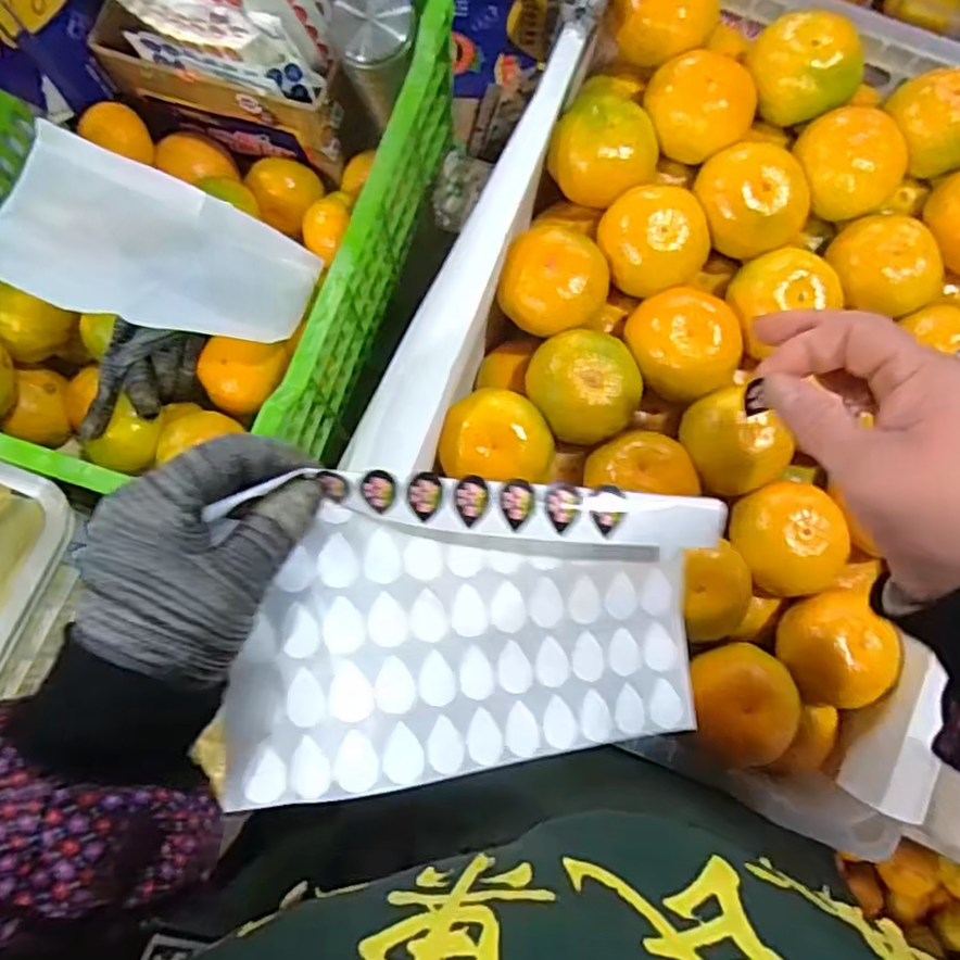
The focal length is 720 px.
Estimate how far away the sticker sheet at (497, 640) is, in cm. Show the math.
Opposite edges: (228, 684), (688, 652)
True size ≈ 20.4 cm
Size in pixels = √((688 - 228)² + (684 - 652)²) = 461 px
Distance from the camera = focal length × true size / size in pixels = 720 × 20.4 / 461 = 31.9 cm
